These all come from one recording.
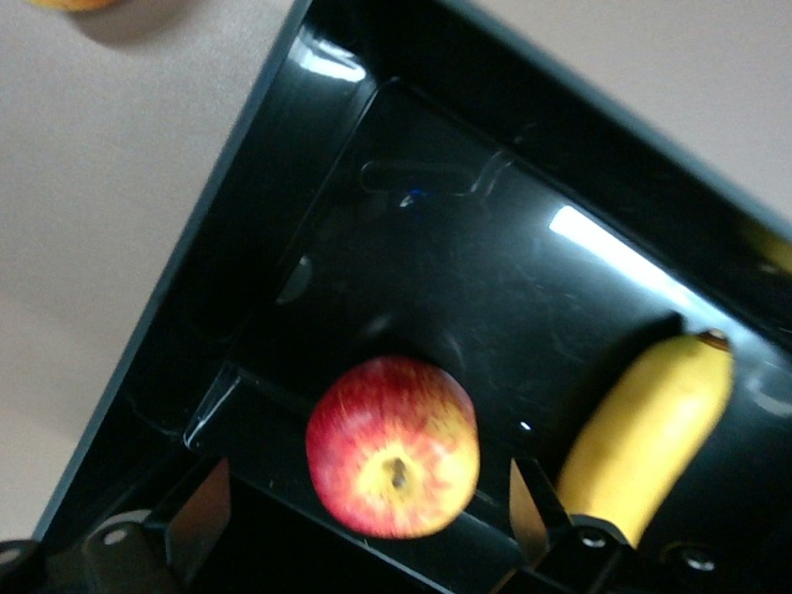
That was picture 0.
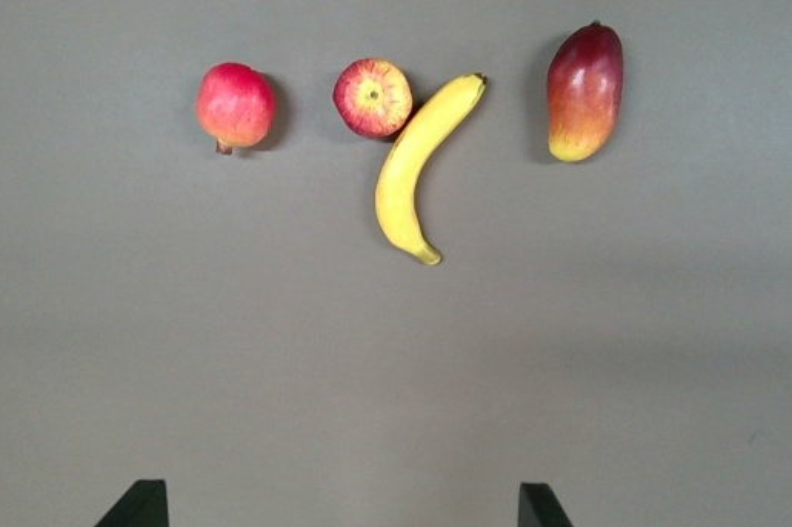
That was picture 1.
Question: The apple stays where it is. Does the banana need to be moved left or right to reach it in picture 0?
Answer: Left

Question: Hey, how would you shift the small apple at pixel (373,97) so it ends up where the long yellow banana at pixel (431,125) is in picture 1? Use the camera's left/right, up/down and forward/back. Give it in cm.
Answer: 5.5 centimetres right, then 2.0 centimetres down, then 2.1 centimetres forward

